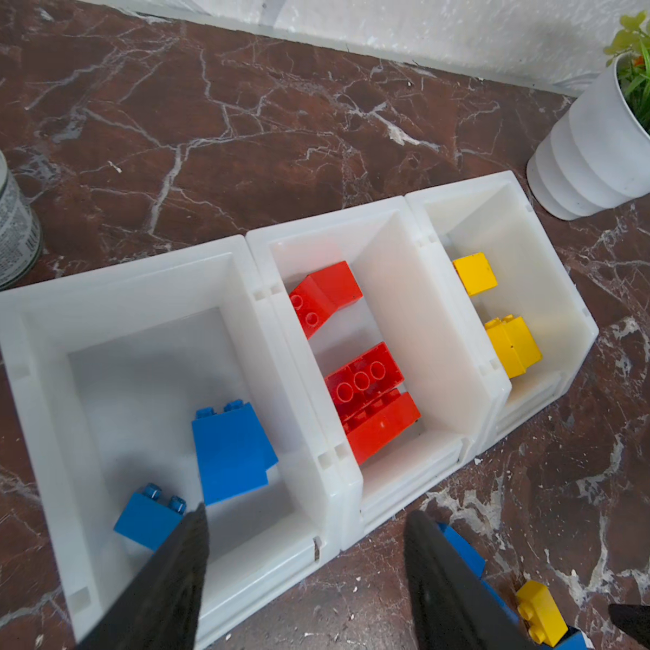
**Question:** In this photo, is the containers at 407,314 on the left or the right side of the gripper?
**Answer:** right

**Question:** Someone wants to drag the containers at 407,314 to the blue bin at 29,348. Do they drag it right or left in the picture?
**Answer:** left

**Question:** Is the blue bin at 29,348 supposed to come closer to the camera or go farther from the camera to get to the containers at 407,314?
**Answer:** farther

